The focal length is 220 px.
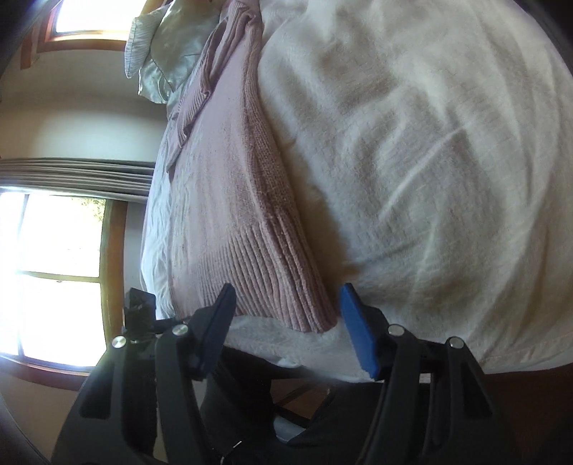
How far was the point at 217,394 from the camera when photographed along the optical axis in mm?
357

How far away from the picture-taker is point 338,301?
5.13 inches

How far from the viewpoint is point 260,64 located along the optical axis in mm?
186

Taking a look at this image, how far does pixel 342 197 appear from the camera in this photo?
0.413 feet

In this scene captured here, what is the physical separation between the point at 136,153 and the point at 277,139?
1.967 meters

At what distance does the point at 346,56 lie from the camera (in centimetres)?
10.5

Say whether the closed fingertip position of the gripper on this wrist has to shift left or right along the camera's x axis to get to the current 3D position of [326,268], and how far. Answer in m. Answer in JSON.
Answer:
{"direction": "right", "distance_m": 0.024}

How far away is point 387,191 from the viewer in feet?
0.348

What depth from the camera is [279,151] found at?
15.5 cm

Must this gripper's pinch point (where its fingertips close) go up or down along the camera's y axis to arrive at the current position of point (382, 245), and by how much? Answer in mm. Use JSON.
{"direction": "up", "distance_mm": 30}

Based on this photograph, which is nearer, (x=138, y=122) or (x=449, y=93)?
(x=449, y=93)

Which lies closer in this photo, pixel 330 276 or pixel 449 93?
pixel 449 93

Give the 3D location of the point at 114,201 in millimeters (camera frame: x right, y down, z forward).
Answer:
(-1351, -252, 1311)

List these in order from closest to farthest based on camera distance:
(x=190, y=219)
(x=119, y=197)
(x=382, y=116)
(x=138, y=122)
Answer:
(x=382, y=116)
(x=190, y=219)
(x=119, y=197)
(x=138, y=122)

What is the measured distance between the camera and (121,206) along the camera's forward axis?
4.403 feet

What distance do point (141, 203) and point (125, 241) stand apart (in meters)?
0.330

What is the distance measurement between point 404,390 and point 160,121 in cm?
248.6

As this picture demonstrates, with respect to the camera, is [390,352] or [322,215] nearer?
[390,352]

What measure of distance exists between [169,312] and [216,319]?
1.634 feet

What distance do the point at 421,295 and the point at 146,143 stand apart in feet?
7.197

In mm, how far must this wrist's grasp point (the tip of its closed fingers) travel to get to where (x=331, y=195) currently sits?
65

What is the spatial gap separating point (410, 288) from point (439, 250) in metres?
0.025

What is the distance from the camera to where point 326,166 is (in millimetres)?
128

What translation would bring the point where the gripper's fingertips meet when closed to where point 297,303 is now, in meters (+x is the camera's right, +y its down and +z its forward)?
(0.006, 0.008, 0.007)

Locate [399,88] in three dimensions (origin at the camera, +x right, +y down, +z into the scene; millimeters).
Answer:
(60, -77, 85)

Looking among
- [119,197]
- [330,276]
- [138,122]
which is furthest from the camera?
[138,122]

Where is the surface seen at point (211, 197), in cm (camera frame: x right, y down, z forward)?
(-9.0, -4.3, 24.7)
